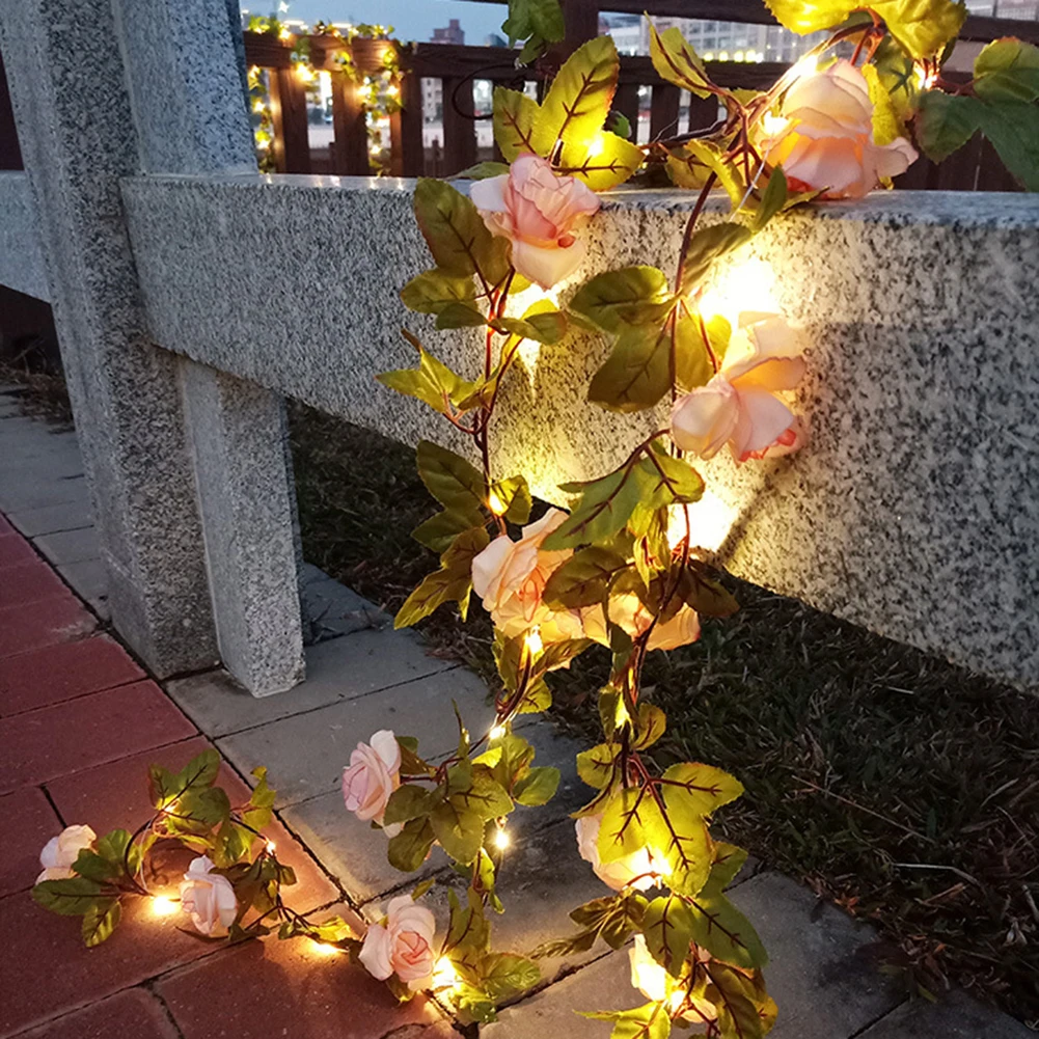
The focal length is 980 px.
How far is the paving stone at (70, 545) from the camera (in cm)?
332.4
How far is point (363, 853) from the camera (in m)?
1.85
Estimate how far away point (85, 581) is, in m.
3.06
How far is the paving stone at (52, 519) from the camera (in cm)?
358.8
